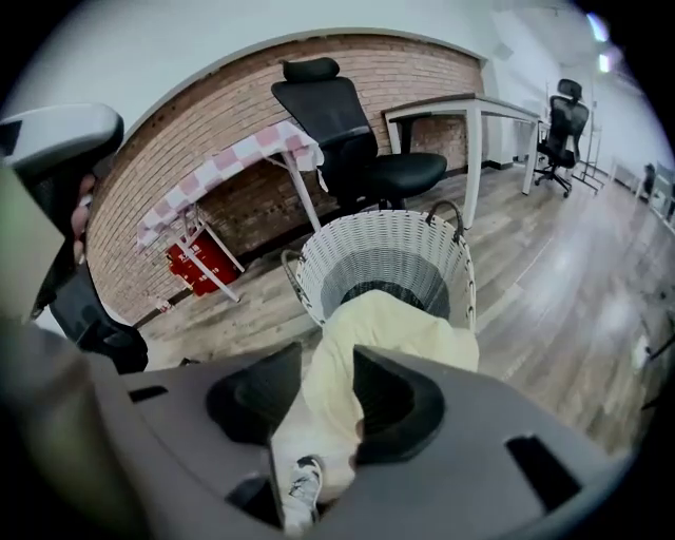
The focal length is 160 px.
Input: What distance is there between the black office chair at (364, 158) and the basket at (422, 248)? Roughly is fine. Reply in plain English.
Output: I get 28 in.
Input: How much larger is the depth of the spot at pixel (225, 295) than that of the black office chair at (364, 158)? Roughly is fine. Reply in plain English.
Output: It's 11 in farther away.
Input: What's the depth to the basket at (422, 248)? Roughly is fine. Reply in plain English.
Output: Somewhere near 16 in.
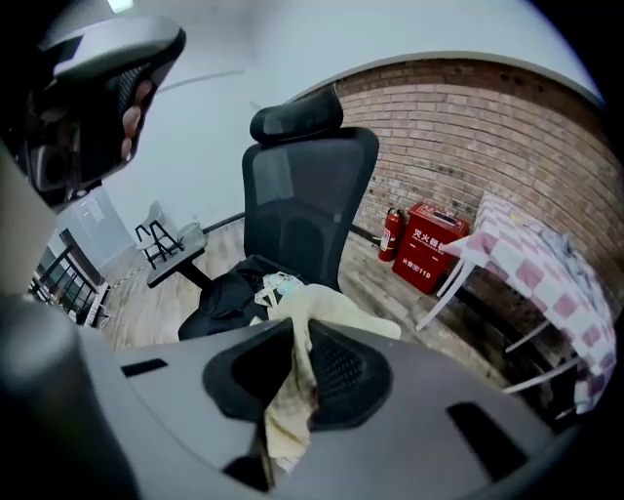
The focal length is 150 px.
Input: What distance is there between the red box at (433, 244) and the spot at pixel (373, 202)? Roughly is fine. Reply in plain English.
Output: I get 24 in.
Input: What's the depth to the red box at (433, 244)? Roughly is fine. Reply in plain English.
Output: Somewhere near 27 in.
